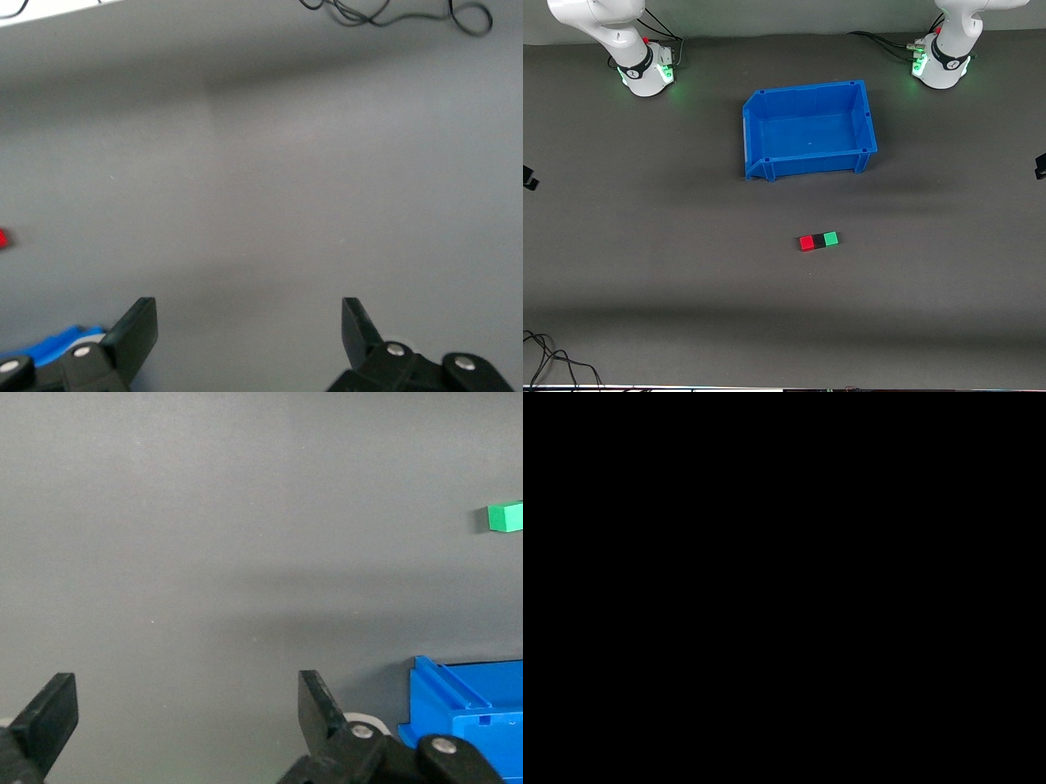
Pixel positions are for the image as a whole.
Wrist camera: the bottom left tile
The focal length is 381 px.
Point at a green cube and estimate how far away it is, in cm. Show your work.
Pixel: (506, 516)
Opposite edges: (505, 503), (505, 532)
Size in the image = 532 - 503 = 29 px
Actual size ~ 4.1 cm
Depth = focal length * actual size / size in the image = 381 * 4.1 / 29 = 53.9 cm
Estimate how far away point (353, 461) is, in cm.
54.4
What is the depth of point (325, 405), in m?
0.532
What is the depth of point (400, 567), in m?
0.572
